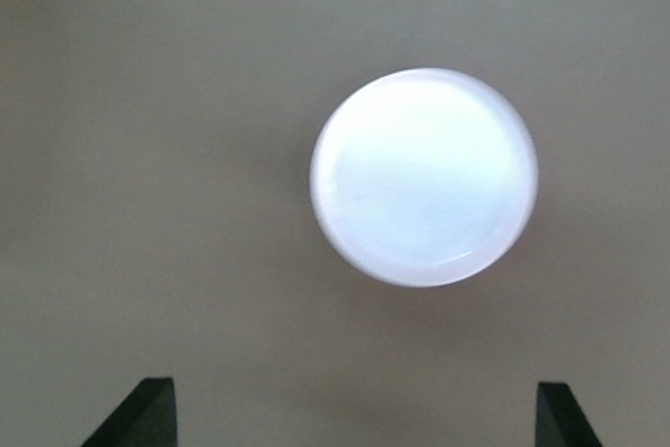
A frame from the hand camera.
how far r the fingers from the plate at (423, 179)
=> about 374 mm
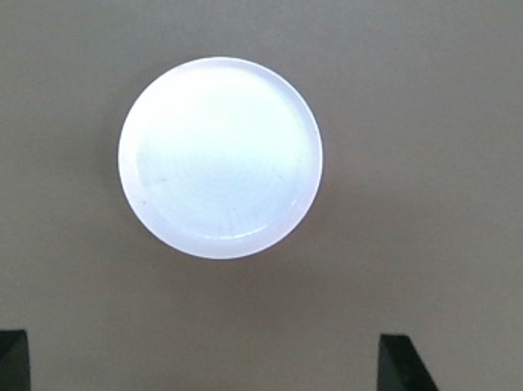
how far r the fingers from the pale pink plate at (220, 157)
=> about 394 mm
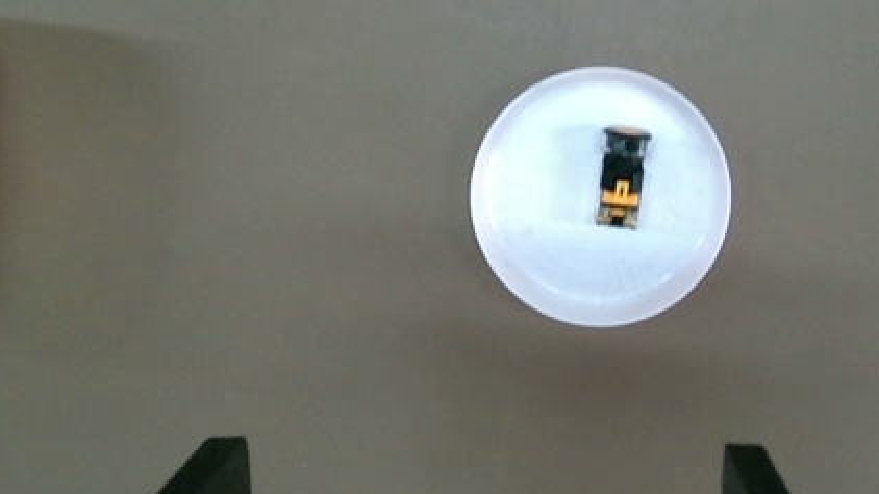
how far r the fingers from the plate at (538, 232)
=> about 430 mm
